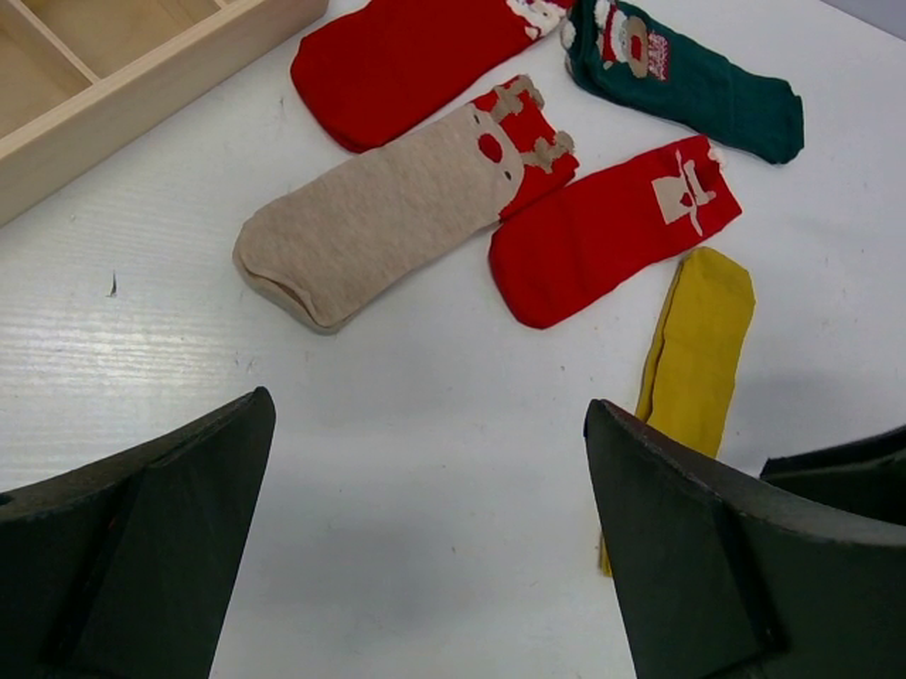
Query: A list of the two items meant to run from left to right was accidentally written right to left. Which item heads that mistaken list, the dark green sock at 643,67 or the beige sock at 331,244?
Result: The dark green sock
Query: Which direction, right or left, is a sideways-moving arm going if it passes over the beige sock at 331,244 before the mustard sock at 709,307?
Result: Right
